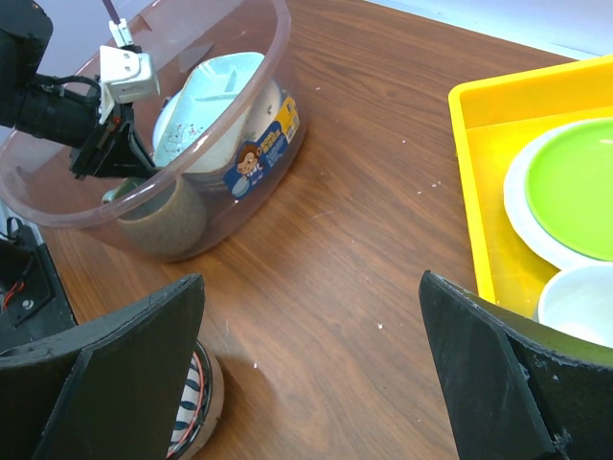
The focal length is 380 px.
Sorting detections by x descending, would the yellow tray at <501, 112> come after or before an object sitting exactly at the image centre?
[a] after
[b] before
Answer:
[b]
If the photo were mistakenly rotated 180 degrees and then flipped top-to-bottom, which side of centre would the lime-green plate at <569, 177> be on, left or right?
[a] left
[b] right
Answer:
[a]
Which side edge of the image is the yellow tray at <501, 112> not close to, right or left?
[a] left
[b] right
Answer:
[a]
